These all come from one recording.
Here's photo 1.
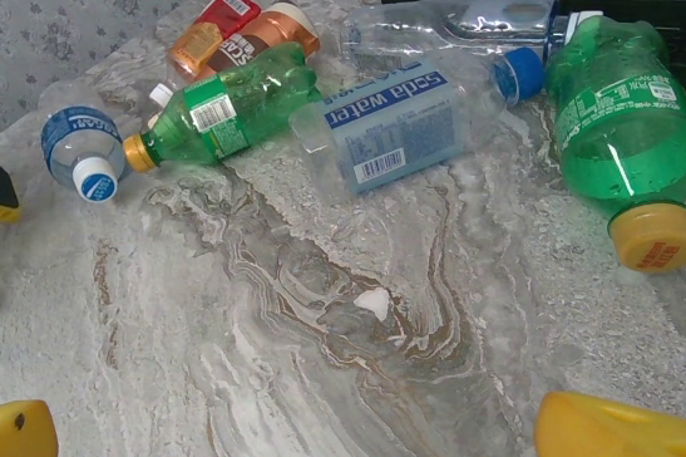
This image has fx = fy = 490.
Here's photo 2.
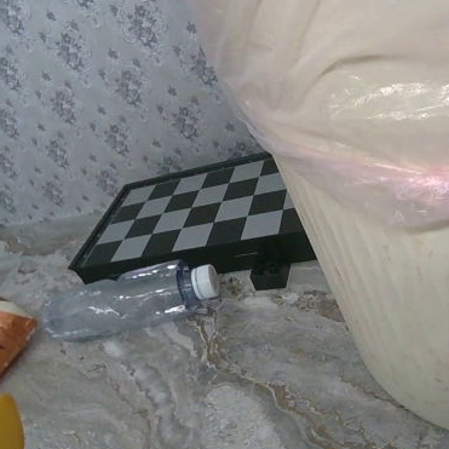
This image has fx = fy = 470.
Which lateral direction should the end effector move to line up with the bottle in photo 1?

right

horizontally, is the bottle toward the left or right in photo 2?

left

